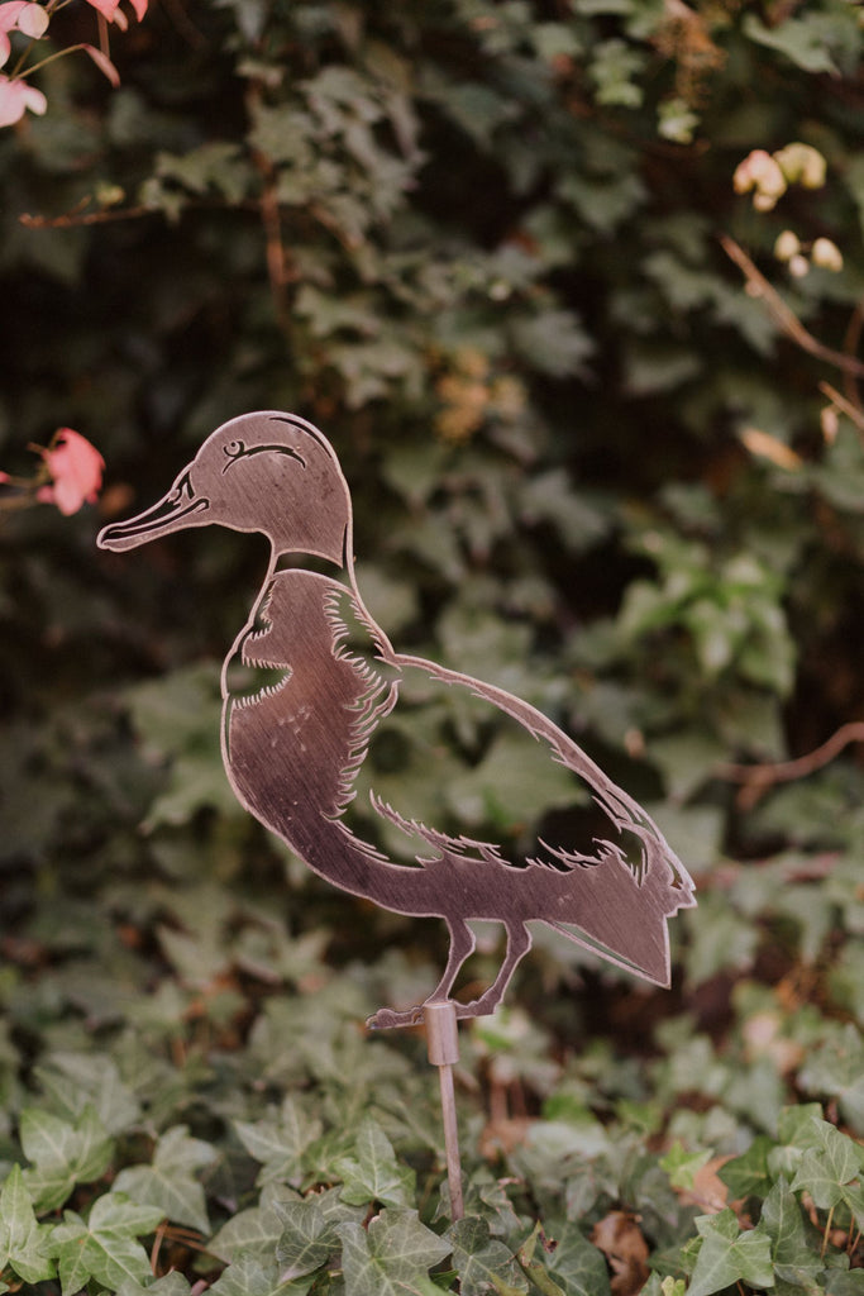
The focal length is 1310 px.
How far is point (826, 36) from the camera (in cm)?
88.3
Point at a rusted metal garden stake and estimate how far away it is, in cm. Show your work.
Pixel: (371, 689)
Endpoints: (190, 468), (649, 980)
Size in the image = √((649 − 190)² + (980 − 468)²) = 688 px
Real size ≈ 33.0 cm
Distance = focal length × real size ÷ size in the image = 1310 × 33.0 ÷ 688 = 62.8 cm
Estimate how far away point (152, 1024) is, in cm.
90.9
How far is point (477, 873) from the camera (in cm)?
63.0
